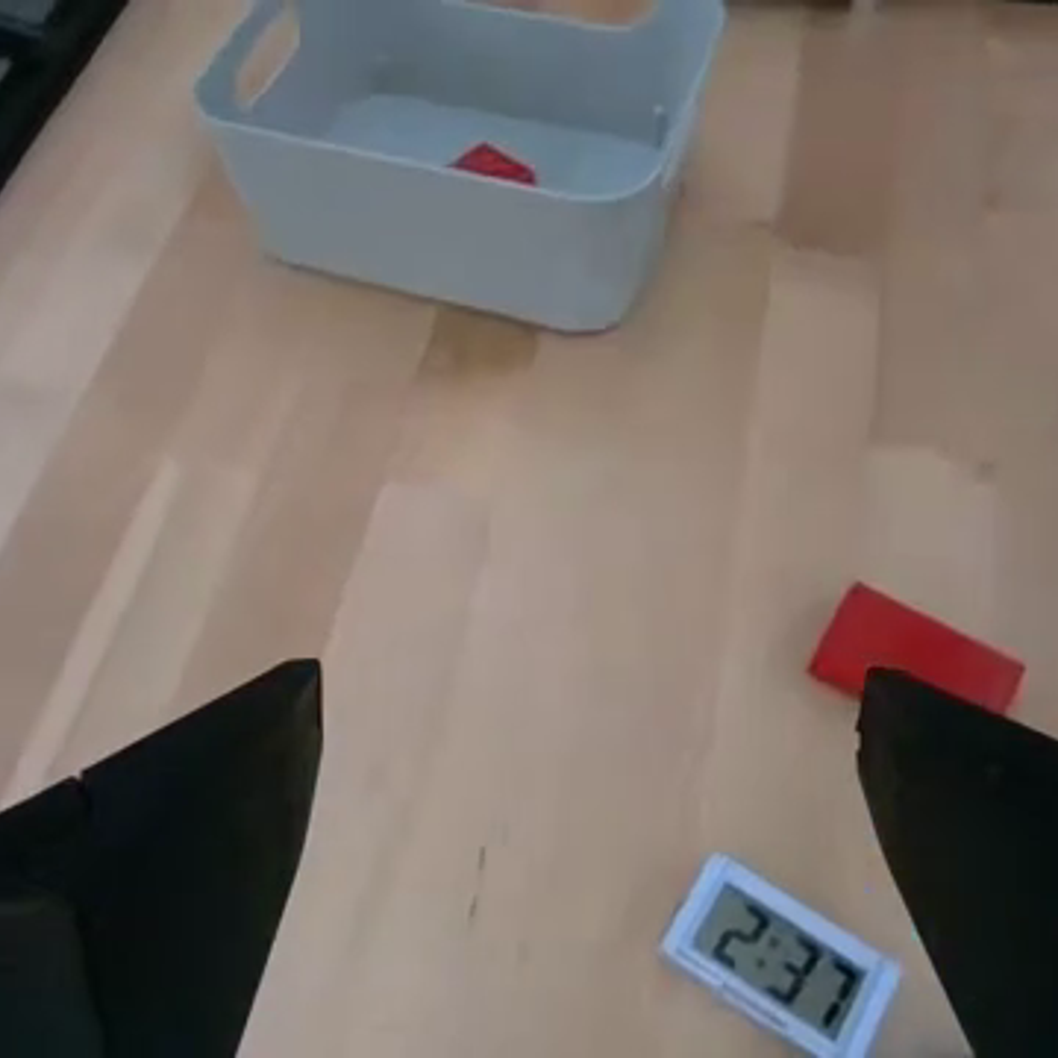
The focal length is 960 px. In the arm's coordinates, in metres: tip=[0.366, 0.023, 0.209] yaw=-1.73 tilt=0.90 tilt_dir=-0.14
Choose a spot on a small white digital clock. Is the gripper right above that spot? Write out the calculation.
Small white digital clock: pixel (777, 959)
Where the gripper would land: (558, 970)
Gap right in the image: about 0.065 m
Gap up in the image: about 0.001 m
Image right, in the arm's axes = (cos(yaw), sin(yaw)) = (cos(-1.73), sin(-1.73)) = (-0.159, -0.987)
Image up, in the arm's axes = (-sin(yaw), cos(yaw)) = (0.987, -0.159)
Move = gap right * image right + gap up * image up = 0.065 * (-0.159, -0.987) + 0.001 * (0.987, -0.159) = (-0.009, -0.064) m
Target = tip + move = (0.366, 0.023) + (-0.009, -0.064) = (0.357, -0.041) m
Distance to move = sqrt((-0.009)^2 + (-0.064)^2) = 0.065 m
Lined up (within 0.02 m)? 0.065 >= 0.02, so no
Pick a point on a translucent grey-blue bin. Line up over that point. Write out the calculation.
Translucent grey-blue bin: pixel (418, 77)
Where the gripper would land: (558, 970)
Gap right in the image: about -0.055 m
Gap up in the image: about 0.408 m
Image right, in the arm's axes = (cos(yaw), sin(yaw)) = (cos(-1.73), sin(-1.73)) = (-0.159, -0.987)
Image up, in the arm's axes = (-sin(yaw), cos(yaw)) = (0.987, -0.159)
Move = gap right * image right + gap up * image up = -0.055 * (-0.159, -0.987) + 0.408 * (0.987, -0.159) = (0.411, -0.011) m
Target = tip + move = (0.366, 0.023) + (0.411, -0.011) = (0.777, 0.012) m
Distance to move = sqrt(0.411^2 + (-0.011)^2) = 0.411 m
Lined up before the move (within 0.02 m)? 0.411 >= 0.02, so no
